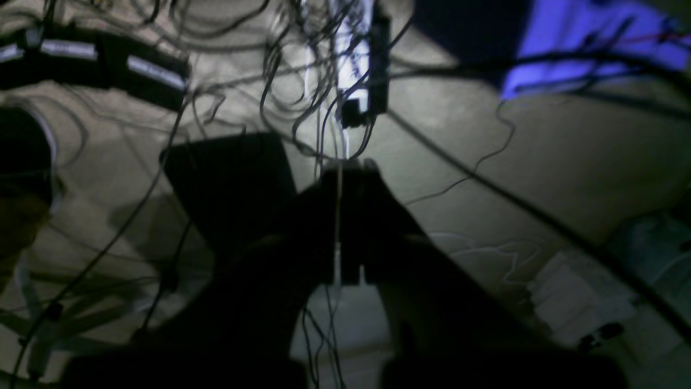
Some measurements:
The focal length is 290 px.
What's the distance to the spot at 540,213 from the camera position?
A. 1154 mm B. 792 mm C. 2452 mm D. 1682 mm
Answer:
A.
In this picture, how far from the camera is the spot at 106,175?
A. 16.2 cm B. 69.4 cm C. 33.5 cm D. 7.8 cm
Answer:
B.
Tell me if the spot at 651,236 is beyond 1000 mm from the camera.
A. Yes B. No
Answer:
A.
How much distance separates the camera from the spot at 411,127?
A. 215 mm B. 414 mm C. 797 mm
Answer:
C.
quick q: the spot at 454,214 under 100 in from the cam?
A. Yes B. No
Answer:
A.
